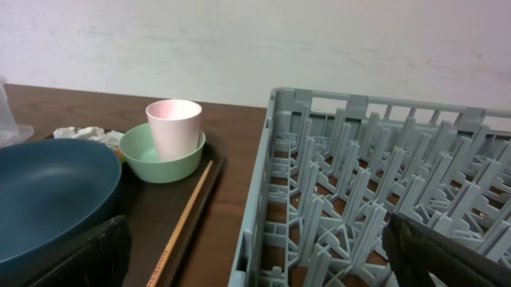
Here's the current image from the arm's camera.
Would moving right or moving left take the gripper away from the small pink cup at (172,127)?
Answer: Right
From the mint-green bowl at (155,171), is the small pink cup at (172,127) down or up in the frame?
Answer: Up
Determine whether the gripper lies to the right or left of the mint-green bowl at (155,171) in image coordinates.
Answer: Right
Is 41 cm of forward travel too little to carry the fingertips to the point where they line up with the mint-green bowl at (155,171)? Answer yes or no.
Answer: No
